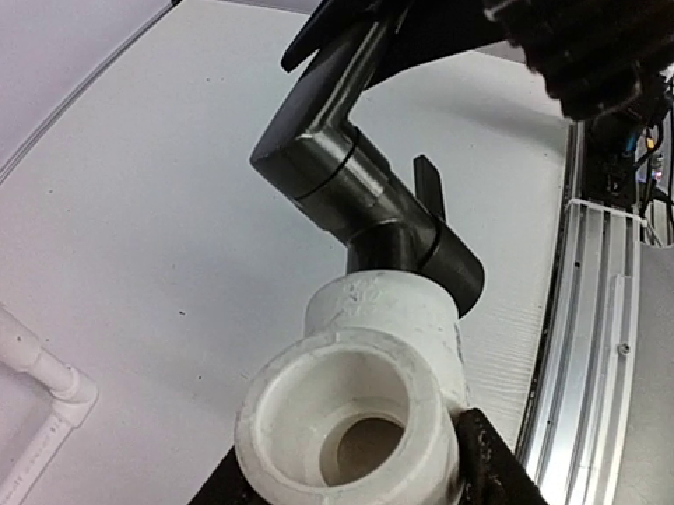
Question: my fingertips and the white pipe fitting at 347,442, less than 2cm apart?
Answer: yes

